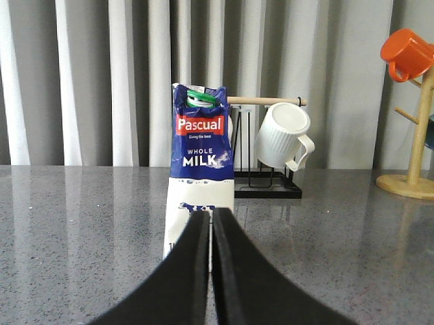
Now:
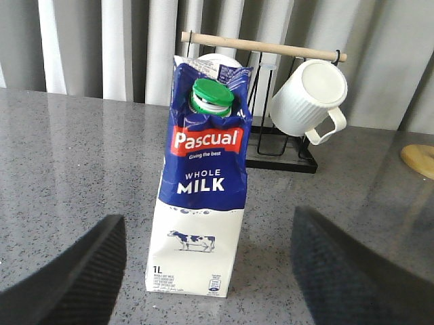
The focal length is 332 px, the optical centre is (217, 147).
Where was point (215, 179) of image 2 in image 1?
[209, 156]
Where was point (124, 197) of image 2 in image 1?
[139, 221]
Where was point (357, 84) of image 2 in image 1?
[328, 133]
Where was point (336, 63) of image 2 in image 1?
[299, 106]
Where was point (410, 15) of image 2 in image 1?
[355, 73]
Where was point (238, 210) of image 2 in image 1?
[229, 181]
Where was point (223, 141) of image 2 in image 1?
[211, 127]
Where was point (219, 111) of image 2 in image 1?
[206, 106]
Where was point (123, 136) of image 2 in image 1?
[133, 186]
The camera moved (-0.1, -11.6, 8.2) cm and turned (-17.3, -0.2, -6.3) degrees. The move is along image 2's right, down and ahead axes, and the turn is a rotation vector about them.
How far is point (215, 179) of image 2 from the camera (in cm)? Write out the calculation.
In image 1: (209, 156)
Lens distortion: small
With the camera's turn undone = (209, 156) rotated by (17.3, 0.2, 6.3) degrees = (215, 53)
Shift in y = 53 - 179 = -126 px
Pixels from centre = 53 - 147 = -94 px
Depth = (focal length * move down - pixels from centre * move ahead) / shift = (332 * (-11.6) - (-94) * 8.2) / (-126) = (-3851.2 - (-770.8)) / (-126) = -3080.4 / (-126) = 24.4 cm
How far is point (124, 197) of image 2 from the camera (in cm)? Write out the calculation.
In image 1: (139, 221)
Lens distortion: small
With the camera's turn undone = (139, 221) rotated by (17.3, 0.2, 6.3) degrees = (140, 111)
Shift in y = 111 - 197 = -86 px
Pixels from centre = 111 - 147 = -36 px
Depth = (focal length * move down - pixels from centre * move ahead) / shift = (332 * (-11.6) - (-36) * 8.2) / (-86) = (-3851.2 - (-295.2)) / (-86) = -3556 / (-86) = 41.3 cm
